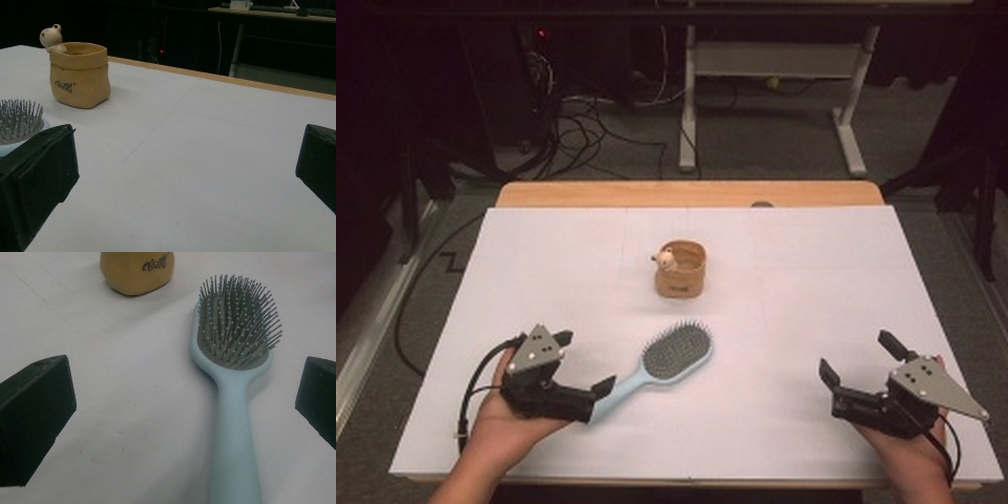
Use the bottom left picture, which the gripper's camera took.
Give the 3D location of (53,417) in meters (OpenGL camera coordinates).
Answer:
(-0.037, -0.013, -0.076)

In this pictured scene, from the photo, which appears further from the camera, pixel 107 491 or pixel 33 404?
pixel 107 491

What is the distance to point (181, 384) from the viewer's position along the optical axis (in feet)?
0.61

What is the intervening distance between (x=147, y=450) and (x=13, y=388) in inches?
4.10

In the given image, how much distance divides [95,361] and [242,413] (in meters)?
0.13

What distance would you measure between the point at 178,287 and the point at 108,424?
18.7 centimetres

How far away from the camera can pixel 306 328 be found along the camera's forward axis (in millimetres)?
236

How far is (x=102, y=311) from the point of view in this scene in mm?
240

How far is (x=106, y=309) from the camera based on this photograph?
0.24m

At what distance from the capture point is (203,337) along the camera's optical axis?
0.18 metres

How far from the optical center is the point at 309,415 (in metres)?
0.08

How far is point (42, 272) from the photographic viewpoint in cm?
28.1

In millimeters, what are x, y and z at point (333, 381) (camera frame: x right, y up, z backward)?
(53, -1, -71)

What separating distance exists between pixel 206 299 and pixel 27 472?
0.19 meters

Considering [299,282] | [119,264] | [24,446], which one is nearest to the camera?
[24,446]

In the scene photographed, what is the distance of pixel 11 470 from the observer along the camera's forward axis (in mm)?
59

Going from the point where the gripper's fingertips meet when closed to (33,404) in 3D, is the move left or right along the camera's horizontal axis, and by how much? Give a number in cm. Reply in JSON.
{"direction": "left", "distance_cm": 4.7}

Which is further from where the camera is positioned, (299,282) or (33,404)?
(299,282)

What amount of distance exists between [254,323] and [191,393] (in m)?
0.08

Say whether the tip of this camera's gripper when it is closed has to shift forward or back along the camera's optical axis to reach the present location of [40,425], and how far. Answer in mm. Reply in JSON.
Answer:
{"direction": "back", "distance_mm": 39}

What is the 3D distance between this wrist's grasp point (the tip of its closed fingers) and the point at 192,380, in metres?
0.08

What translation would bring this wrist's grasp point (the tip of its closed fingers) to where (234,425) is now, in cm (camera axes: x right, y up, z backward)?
(3.4, -3.5, -3.6)

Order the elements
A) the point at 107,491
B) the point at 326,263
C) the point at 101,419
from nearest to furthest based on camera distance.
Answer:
the point at 107,491
the point at 101,419
the point at 326,263

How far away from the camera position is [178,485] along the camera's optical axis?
0.460 feet

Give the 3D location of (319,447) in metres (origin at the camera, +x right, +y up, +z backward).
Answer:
(0.108, -0.050, -0.158)

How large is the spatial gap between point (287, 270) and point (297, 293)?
5.6 cm
